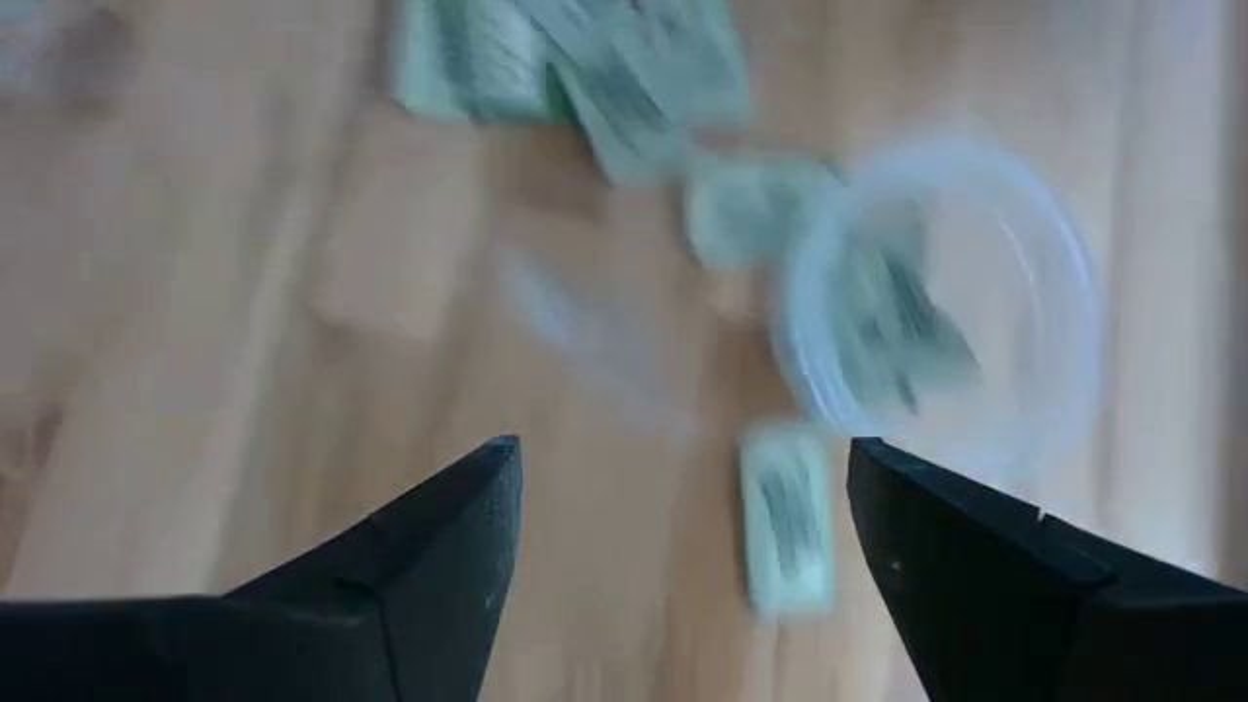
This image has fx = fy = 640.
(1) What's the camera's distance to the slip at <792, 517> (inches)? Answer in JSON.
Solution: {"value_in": 8.7}
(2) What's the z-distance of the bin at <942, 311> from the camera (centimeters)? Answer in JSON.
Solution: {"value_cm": 24.8}
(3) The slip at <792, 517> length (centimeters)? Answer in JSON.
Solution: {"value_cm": 6.6}
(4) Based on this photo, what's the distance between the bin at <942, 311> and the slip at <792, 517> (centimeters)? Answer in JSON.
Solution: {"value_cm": 10.3}
